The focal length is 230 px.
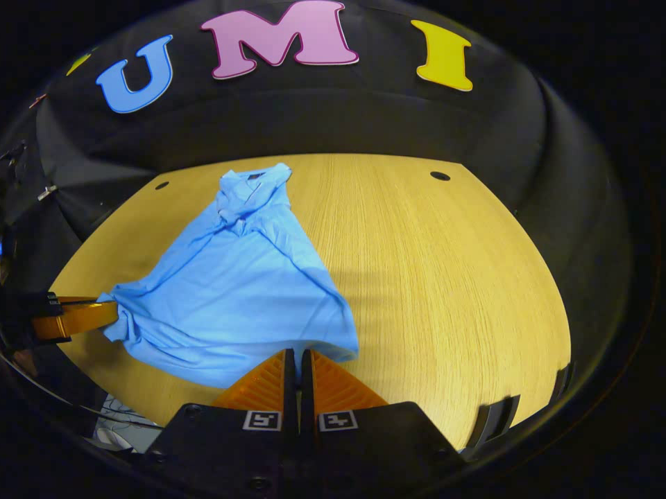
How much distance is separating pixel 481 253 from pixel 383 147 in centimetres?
46.1

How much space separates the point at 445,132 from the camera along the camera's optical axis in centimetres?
50.9

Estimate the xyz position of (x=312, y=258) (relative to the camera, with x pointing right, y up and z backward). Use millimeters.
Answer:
(-25, -13, -273)

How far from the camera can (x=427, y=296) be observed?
0.231 metres

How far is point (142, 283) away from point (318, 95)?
1.956ft

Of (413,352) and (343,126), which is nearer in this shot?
(413,352)

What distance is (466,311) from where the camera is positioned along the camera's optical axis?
212 mm

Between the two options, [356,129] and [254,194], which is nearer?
[254,194]

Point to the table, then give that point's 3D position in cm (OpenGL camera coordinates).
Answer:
[440,277], at (13.5, -3.7, -25.2)

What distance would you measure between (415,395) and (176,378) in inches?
8.94

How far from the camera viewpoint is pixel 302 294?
0.774ft

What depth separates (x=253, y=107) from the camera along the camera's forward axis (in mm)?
456

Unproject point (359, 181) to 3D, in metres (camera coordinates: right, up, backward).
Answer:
(0.061, 0.164, -0.456)

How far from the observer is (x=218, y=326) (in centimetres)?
20.0

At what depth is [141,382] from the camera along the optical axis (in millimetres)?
126

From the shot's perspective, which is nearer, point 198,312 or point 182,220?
point 198,312

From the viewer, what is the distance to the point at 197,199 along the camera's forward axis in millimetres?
432

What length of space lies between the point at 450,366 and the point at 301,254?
0.748 feet

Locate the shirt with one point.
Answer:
(239, 291)
